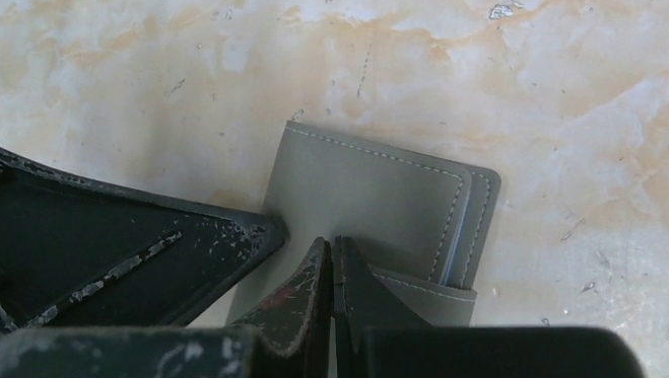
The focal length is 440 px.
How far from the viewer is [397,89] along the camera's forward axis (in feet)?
0.548

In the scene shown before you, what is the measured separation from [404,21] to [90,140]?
155 mm

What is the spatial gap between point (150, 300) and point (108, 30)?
0.151 meters

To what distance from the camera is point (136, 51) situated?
209 mm

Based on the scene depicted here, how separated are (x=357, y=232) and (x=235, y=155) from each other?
0.065m

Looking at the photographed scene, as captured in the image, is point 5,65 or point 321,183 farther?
point 5,65

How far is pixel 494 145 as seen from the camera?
0.154m

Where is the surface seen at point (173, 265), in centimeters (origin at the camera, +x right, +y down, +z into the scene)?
(-4.9, 2.3, 13.6)

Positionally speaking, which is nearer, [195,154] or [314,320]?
[314,320]

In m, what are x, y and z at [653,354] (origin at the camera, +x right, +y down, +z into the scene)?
(0.099, 0.052, 0.133)

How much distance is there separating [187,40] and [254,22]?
34 millimetres

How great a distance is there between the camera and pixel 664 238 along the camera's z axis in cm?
13.5

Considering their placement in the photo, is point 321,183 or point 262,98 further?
point 262,98

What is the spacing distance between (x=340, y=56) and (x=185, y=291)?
10.5 centimetres

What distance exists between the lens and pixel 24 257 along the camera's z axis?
0.116 meters

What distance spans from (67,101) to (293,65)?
0.121 meters

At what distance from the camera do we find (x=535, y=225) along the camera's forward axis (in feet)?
0.483

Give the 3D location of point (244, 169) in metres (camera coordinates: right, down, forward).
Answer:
(-0.037, -0.008, 0.184)

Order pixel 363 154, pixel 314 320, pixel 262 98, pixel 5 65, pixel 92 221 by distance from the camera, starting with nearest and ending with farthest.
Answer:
pixel 314 320, pixel 92 221, pixel 363 154, pixel 262 98, pixel 5 65

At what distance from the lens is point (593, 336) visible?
33 millimetres

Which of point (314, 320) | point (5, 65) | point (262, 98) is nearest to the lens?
point (314, 320)

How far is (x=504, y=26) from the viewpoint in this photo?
157mm

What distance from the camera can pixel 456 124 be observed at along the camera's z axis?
0.521ft
